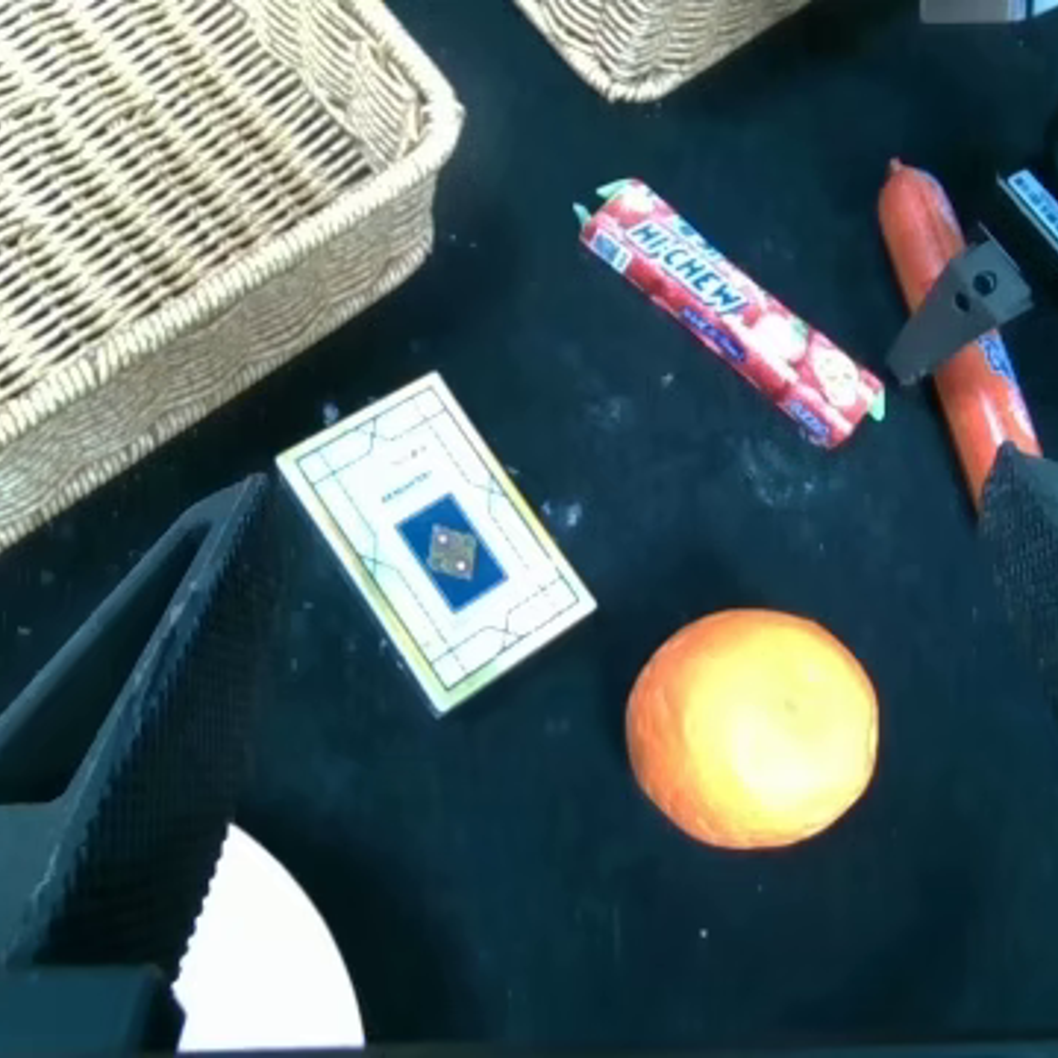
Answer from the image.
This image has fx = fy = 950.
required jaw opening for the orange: 2.7 inches
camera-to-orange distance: 10.0 inches
